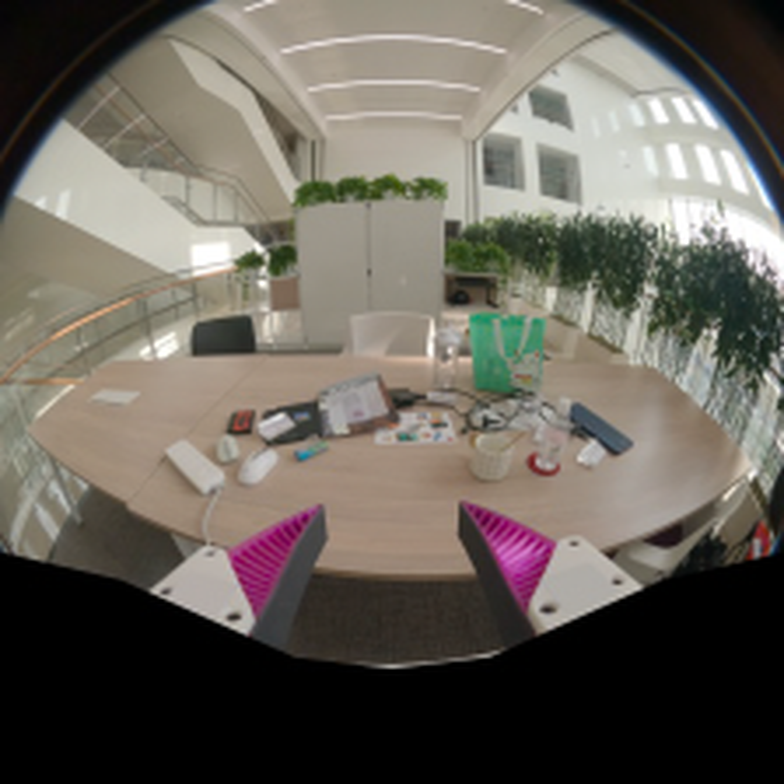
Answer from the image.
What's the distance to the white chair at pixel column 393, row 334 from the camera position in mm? 1393
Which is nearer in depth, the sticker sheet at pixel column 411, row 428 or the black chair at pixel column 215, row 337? sticker sheet
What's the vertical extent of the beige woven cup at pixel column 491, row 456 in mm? 76
